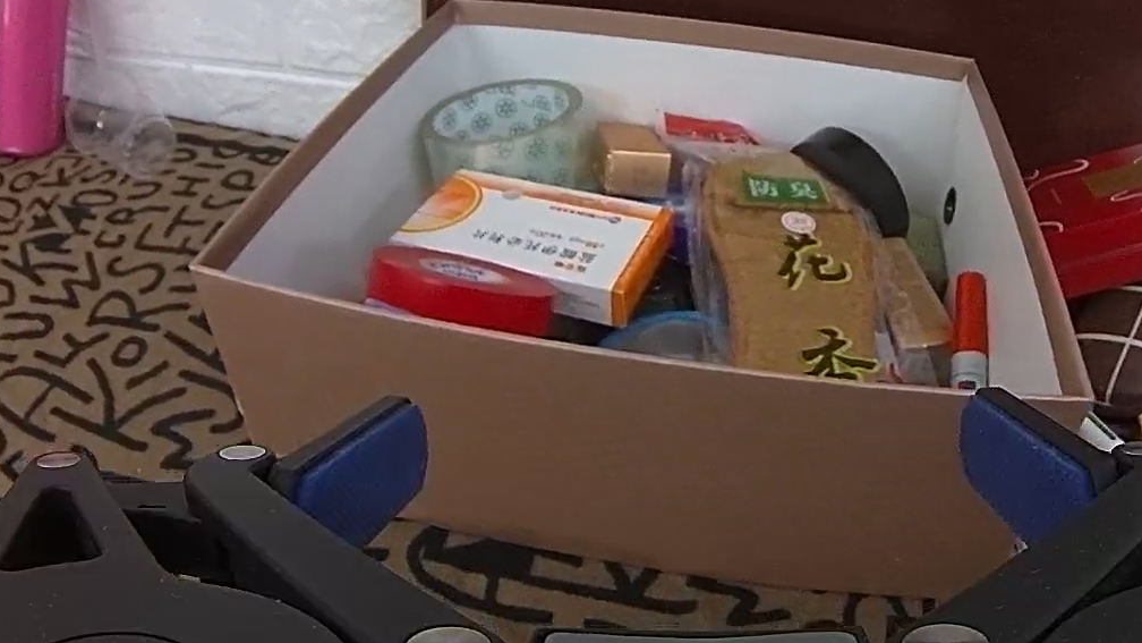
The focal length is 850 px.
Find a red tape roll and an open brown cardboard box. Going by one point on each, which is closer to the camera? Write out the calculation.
Red tape roll: pixel (460, 284), depth ~ 29.9 cm
Open brown cardboard box: pixel (616, 449), depth ~ 26.5 cm
Comparison: 26.5 < 29.9
Closer to the camera: open brown cardboard box
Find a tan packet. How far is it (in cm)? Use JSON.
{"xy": [800, 280], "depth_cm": 36.1}
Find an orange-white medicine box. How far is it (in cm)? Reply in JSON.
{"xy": [539, 240], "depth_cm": 36.9}
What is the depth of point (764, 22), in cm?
48.3
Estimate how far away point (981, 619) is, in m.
0.064
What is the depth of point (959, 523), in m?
0.270
